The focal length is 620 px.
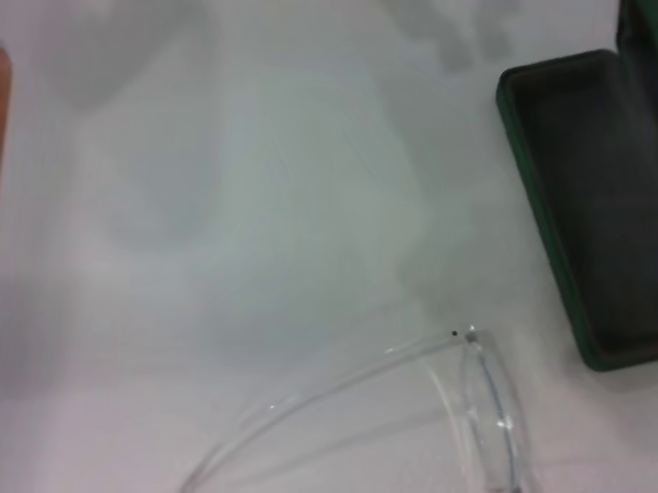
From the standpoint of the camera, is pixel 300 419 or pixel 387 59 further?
pixel 387 59

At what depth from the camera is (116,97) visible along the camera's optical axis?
1.176ft

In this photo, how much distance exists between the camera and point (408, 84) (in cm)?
35.0

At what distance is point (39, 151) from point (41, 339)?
0.107 metres

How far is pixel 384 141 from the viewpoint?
0.340m

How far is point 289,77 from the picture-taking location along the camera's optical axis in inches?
14.17

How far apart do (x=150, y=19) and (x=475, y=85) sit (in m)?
0.197

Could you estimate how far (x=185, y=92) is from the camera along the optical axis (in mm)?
359

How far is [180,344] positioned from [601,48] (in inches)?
10.87

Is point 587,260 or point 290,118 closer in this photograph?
point 587,260

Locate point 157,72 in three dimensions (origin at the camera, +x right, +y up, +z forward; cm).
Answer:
(-10.3, 10.2, 36.3)

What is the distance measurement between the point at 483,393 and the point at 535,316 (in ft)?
0.150

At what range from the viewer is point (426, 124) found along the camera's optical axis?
341mm

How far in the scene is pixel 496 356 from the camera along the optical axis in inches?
11.67

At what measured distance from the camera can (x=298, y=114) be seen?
1.152ft

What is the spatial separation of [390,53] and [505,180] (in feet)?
0.330

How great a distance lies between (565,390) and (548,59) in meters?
0.181

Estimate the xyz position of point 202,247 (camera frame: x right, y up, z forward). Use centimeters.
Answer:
(-7.0, 0.1, 32.6)

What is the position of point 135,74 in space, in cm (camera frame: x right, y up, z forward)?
(-11.6, 10.1, 36.3)

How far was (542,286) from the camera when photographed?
1.006 ft

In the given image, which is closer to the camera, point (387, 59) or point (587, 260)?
point (587, 260)
